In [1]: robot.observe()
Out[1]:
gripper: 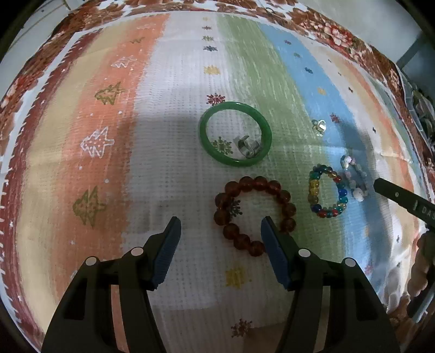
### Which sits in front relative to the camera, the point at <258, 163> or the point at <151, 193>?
point at <151, 193>

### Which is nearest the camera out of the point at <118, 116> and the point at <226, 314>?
point at <226, 314>

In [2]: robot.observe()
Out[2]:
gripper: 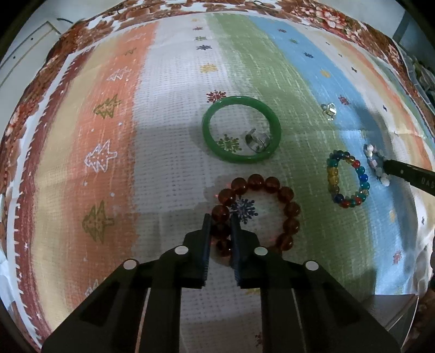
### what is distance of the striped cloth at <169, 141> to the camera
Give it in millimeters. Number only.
144

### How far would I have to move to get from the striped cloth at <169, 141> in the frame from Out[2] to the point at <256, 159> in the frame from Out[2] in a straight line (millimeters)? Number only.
80

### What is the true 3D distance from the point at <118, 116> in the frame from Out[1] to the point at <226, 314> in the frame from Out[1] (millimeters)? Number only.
220

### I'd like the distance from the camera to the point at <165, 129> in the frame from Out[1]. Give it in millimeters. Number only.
152

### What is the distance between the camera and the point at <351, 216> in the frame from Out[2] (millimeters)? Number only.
125

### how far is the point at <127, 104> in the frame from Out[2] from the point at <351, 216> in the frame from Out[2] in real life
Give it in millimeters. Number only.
272

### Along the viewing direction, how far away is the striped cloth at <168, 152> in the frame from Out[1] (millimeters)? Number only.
146

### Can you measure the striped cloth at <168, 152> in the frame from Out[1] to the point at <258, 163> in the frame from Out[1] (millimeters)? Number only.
85

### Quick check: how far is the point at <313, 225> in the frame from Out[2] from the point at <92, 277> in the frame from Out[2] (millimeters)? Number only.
201

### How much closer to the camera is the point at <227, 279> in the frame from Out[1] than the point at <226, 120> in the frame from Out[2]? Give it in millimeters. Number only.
34

